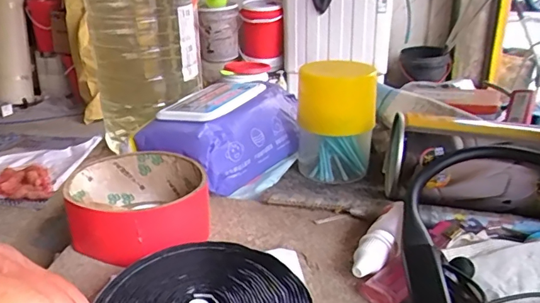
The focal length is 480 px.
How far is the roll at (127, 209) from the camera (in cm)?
29.3
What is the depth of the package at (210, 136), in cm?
39.9
